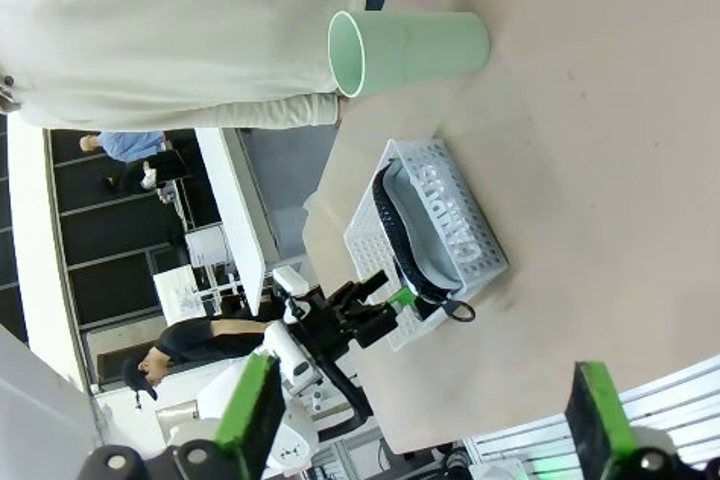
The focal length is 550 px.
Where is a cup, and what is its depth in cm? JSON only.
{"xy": [409, 53], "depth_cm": 48.7}
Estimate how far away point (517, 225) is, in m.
0.58
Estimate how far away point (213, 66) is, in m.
0.75
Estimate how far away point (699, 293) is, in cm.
39.8
